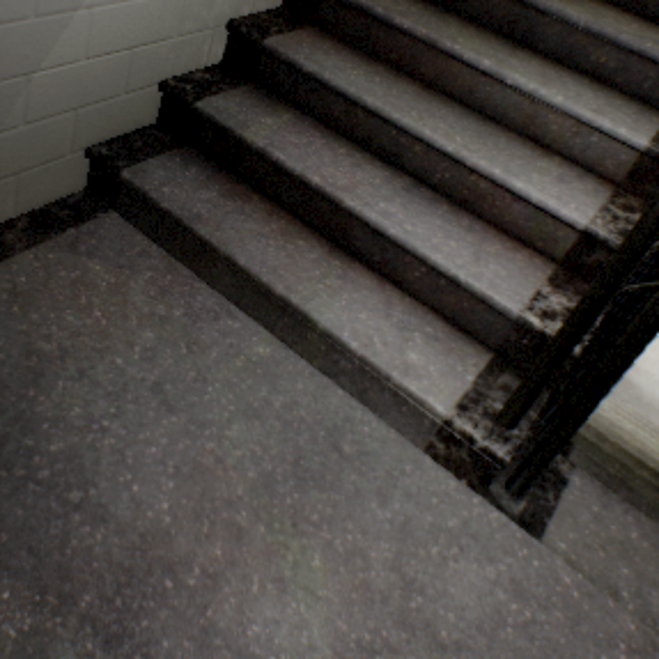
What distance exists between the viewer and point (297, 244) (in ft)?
7.31

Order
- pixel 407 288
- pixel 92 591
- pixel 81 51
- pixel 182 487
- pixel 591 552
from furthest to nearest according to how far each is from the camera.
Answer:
1. pixel 407 288
2. pixel 591 552
3. pixel 81 51
4. pixel 182 487
5. pixel 92 591

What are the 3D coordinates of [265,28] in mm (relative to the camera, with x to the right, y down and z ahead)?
(-227, -1069, 2462)

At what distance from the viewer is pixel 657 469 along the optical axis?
3.46 meters

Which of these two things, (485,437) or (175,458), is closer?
(175,458)

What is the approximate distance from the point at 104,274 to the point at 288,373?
607mm

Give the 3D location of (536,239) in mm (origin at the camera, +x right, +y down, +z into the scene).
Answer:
(595, -284, 2282)

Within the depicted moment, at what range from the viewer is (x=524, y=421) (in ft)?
6.67

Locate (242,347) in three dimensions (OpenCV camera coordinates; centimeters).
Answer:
(-26, 4, 210)

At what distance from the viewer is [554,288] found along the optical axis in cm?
219

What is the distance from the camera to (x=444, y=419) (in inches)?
76.9

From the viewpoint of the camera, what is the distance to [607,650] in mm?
1878

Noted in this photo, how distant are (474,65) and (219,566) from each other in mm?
1694

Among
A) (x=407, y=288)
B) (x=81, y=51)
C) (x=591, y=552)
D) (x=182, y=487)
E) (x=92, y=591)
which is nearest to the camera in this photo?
(x=92, y=591)

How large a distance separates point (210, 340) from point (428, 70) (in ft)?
4.01

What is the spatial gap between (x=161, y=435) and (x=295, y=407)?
38cm

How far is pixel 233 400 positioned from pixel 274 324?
29cm

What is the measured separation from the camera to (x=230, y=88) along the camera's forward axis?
2.43 metres

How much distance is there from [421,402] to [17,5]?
1.42 m

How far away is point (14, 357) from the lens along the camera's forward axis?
1.80 metres

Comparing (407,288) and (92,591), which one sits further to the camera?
(407,288)

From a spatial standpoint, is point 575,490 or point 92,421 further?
point 575,490

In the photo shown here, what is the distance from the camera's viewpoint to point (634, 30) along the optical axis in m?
2.48
